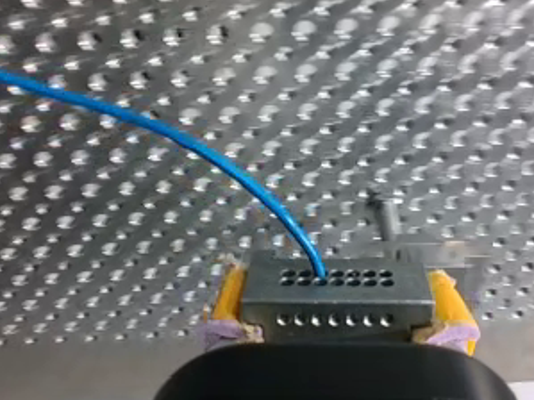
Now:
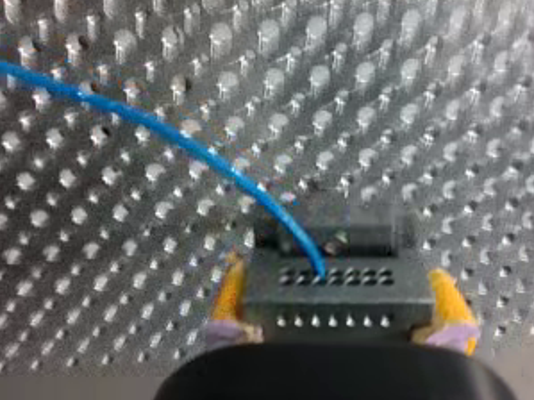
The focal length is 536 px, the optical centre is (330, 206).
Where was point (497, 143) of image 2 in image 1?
[529, 163]
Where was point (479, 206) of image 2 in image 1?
[509, 213]
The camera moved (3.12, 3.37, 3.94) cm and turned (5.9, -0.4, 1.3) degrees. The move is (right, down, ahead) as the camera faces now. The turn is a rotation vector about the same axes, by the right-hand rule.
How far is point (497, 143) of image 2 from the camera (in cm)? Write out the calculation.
Same point in image 1: (529, 163)
Lens distortion: small
Corrected for the turn = (529, 163) rotated by (-5.9, 0.4, -1.3) degrees = (532, 214)
Parallax in y = 214 − 143 = 71 px
Pixels from centre = 214 − 206 = 8 px
Depth = (focal length × move down − pixels from centre × move ahead) / parallax = (536 × 3.37 − 8 × 3.94) / 71 = (1806.32 − 31.52) / 71 = 1774.8 / 71 = 25.0 cm
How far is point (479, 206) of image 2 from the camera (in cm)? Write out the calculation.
Same point in image 1: (509, 213)
Lens distortion: small
Corrected for the turn = (509, 213) rotated by (-5.9, 0.4, -1.3) degrees = (515, 264)
Parallax in y = 264 − 206 = 58 px
Pixels from centre = 264 − 206 = 58 px
Depth = (focal length × move down − pixels from centre × move ahead) / parallax = (536 × 3.37 − 58 × 3.94) / 58 = (1806.32 − 228.52) / 58 = 1577.8 / 58 = 27.2 cm
